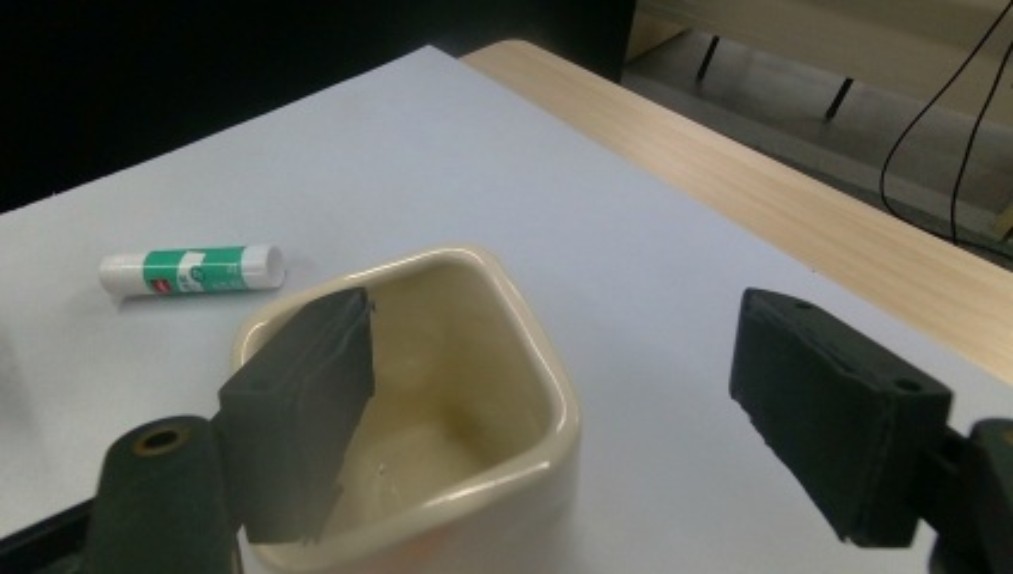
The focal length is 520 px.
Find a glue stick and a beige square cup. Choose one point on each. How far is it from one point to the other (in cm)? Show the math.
Glue stick: at (170, 271), depth ≈ 28.8 cm
Beige square cup: at (426, 522), depth ≈ 10.8 cm
Offset in the image plane ≈ 18.0 cm
Depth offset = 28.8 - 10.8 = 18.0 cm
Total distance = √(offset in the image plane² + depth offset²) = √(18.0² + 18.0²) = 25.5 cm
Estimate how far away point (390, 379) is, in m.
0.200
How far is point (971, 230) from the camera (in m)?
1.166
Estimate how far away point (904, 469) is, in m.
0.066
